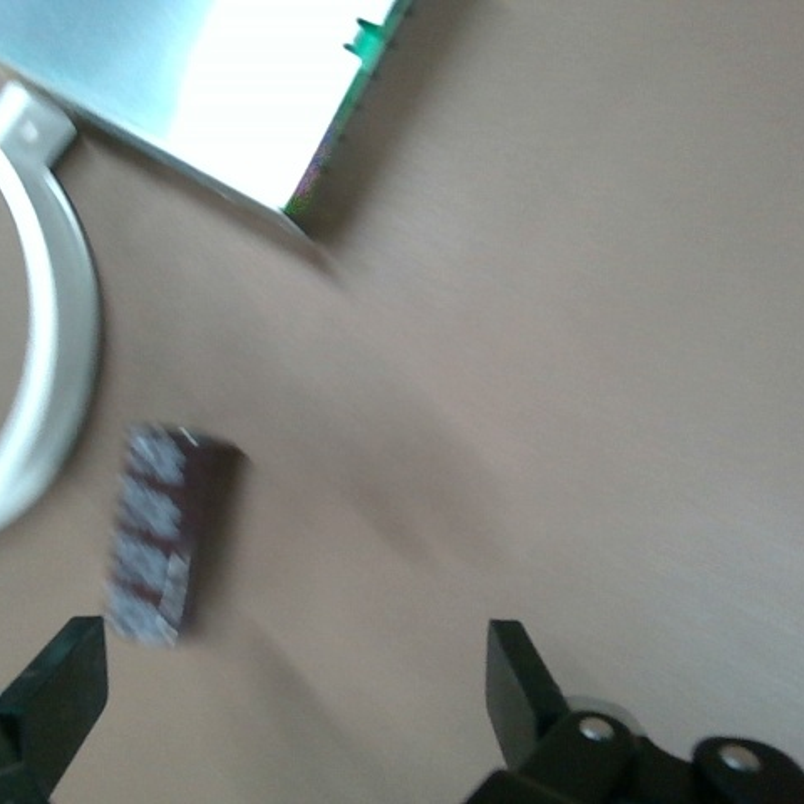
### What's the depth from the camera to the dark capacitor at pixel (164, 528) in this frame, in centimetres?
19.1 cm.

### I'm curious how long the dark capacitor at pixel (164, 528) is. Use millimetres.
65 mm.

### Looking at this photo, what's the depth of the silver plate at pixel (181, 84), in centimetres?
17.7 cm.

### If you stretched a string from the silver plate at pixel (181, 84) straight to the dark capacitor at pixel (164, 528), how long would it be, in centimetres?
12.5 cm.

